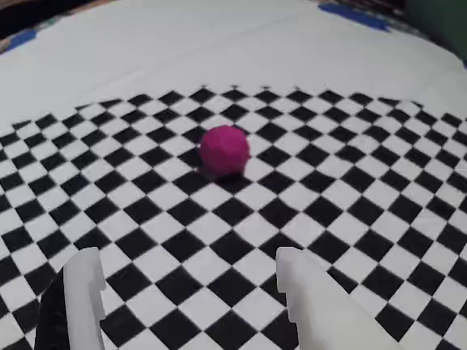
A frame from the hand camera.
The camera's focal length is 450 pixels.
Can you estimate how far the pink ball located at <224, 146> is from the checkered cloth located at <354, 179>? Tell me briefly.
Roughly 9.2 centimetres.
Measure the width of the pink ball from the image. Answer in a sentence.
It's about 3.3 centimetres across.
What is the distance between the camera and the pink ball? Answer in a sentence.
It's 28.5 centimetres away.
